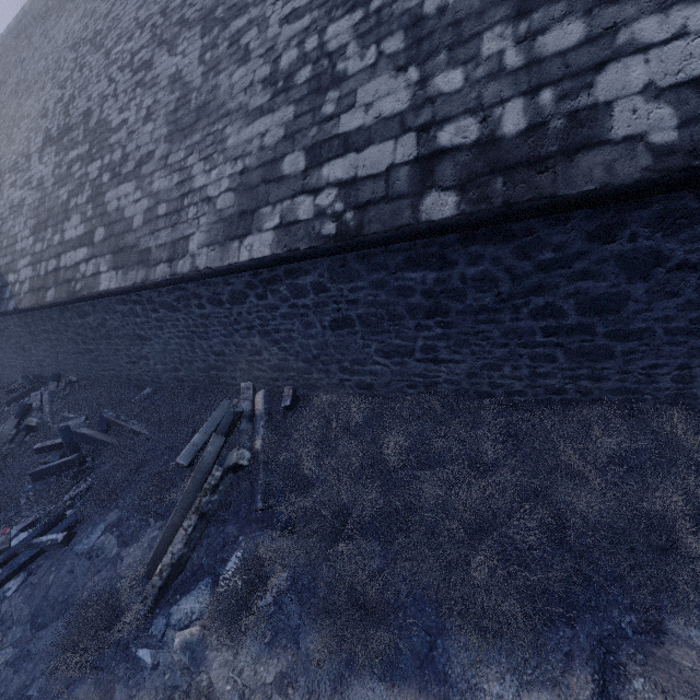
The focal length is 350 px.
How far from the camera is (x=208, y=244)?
470 cm

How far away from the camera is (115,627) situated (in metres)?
4.00

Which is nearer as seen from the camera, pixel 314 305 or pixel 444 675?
pixel 444 675

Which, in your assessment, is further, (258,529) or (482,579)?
(258,529)

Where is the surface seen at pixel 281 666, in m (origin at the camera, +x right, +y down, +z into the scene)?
(-0.66, 3.06, 3.38)

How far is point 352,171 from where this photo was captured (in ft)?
12.0

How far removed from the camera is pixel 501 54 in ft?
9.80

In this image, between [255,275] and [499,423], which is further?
[255,275]

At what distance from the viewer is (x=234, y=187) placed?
457 cm

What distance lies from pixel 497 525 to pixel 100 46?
11.4 metres

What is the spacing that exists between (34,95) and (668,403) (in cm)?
1468

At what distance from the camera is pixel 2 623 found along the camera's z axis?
4.85 m

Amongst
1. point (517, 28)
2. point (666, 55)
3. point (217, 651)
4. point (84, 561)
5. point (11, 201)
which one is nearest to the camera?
point (666, 55)

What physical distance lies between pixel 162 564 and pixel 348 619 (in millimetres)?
2588

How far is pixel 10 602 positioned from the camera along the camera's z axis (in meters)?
5.12

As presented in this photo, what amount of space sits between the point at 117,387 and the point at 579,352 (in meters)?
9.99

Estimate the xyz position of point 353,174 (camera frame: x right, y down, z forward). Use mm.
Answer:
(40, -1824, 3637)

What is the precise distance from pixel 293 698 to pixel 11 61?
17169 millimetres

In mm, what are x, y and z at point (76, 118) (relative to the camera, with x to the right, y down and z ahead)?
(-5929, -5006, 7574)

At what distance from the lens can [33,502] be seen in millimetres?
6160

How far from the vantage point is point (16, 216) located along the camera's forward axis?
854cm

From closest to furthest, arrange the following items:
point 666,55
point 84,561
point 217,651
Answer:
point 666,55 < point 217,651 < point 84,561

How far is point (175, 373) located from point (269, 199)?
493cm
